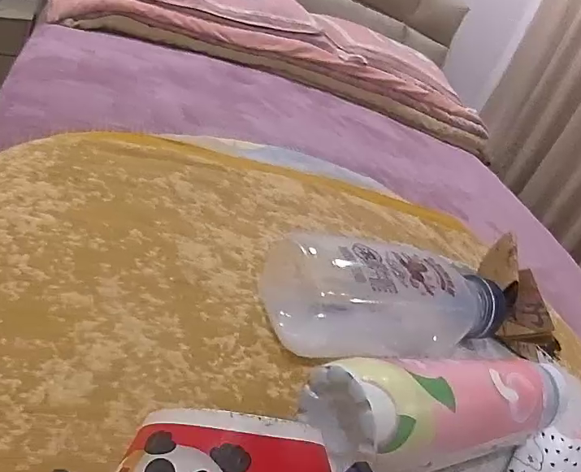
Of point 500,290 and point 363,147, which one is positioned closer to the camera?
point 500,290

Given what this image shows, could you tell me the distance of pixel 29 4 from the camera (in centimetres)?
177.8

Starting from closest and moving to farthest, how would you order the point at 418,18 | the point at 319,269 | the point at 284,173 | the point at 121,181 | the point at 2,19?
the point at 319,269, the point at 121,181, the point at 284,173, the point at 2,19, the point at 418,18

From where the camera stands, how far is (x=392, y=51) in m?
1.851

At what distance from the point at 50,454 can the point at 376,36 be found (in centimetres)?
198.8

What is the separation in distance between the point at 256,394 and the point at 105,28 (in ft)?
4.658

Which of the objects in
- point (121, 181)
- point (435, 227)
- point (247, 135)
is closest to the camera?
point (121, 181)

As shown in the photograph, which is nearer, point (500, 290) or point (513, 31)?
point (500, 290)

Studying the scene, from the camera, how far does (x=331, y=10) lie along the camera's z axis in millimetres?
2082

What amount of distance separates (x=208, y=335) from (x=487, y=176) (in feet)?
5.985

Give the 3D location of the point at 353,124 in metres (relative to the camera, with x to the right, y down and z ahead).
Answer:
(0.193, -0.336, 1.467)

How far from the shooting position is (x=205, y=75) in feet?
4.202

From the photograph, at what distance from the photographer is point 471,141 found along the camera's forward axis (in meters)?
2.028

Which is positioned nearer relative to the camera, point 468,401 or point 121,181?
point 468,401

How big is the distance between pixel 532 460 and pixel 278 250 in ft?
0.587

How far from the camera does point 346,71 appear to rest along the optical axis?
1688mm

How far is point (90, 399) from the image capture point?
0.169m

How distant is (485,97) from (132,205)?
2955 millimetres

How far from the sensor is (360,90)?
1.726 meters

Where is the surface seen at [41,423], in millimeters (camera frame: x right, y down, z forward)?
(-88, 64, 152)

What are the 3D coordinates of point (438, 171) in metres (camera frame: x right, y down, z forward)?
(0.449, -0.208, 1.477)

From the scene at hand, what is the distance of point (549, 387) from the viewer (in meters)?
0.242

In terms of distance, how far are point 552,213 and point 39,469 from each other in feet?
8.319
